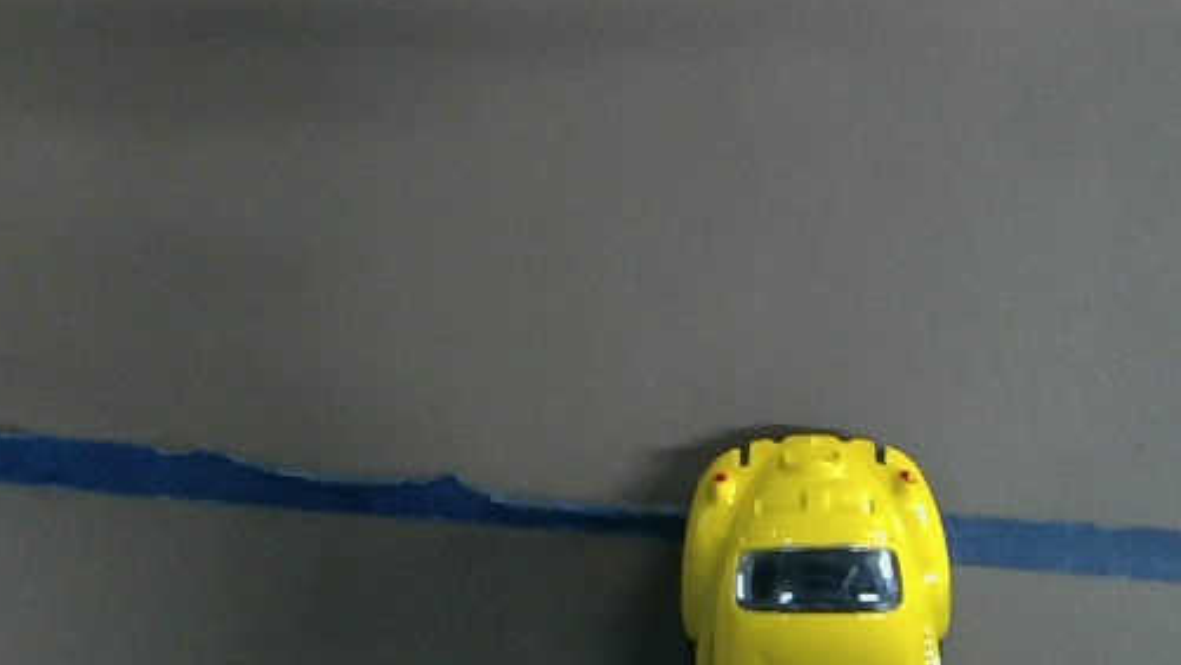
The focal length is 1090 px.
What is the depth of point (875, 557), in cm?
17.3
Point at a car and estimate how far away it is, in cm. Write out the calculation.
Pixel: (816, 557)
Edges: (696, 655), (939, 655)
Span in the image = 939 - 696 = 243 px
Actual span ~ 3.9 cm
Depth = focal length * actual span / span in the image = 1090 * 3.9 / 243 = 17.5 cm
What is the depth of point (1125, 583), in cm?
20.4
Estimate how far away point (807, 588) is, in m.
0.171
